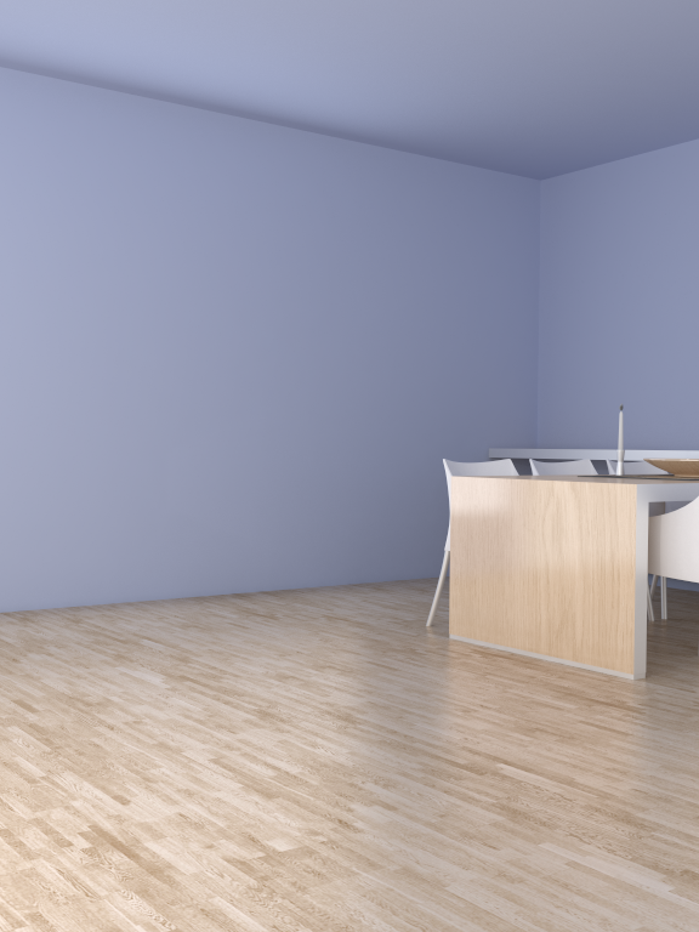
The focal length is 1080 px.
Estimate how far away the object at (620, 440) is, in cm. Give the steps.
Edges: (622, 406), (619, 476)
Physical size ≈ 33.8 cm
Size in pixels = sqrt((622 - 619)^2 + (476 - 406)^2) = 70 px
Depth = focal length * physical size / size in pixels = 1080 * 33.8 / 70 = 521.5 cm
